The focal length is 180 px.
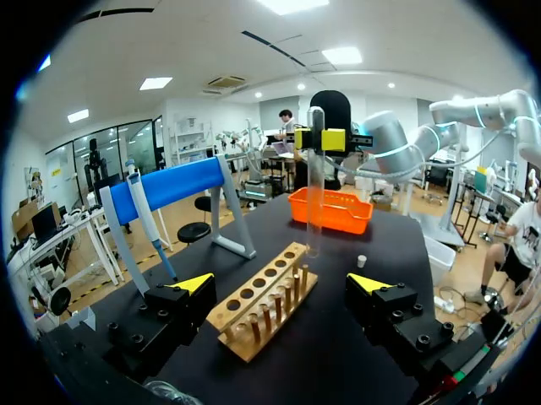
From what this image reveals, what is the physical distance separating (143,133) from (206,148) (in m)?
2.366

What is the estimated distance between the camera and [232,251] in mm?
500

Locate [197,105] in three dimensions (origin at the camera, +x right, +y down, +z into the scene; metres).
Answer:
(-2.344, -3.043, 4.085)

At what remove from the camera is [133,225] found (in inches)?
92.48

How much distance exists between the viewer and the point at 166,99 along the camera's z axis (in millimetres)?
3329

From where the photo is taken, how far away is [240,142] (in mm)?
2735

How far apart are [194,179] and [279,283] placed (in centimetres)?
28.7

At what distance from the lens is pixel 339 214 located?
0.553 metres

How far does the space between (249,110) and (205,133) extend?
209.8cm

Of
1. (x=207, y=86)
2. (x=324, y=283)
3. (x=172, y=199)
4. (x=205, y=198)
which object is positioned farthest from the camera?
(x=207, y=86)

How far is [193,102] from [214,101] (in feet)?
2.434

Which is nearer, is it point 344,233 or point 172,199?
point 172,199

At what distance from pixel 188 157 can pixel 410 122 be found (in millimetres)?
6204

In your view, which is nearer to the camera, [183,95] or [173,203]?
[173,203]

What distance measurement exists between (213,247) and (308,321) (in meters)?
0.358

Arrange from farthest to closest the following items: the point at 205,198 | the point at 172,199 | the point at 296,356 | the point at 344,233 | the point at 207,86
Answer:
the point at 207,86, the point at 205,198, the point at 344,233, the point at 172,199, the point at 296,356

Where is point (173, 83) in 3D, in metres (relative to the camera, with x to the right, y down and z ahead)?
(-2.263, -2.733, 2.609)

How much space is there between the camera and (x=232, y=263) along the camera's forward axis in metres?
0.451

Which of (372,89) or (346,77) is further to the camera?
(372,89)

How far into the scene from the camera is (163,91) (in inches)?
111.09

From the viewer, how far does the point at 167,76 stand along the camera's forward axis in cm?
216.2

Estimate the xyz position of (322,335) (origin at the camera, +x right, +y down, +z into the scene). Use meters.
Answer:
(0.075, 0.218, 0.253)

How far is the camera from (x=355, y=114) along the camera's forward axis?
419.4 cm
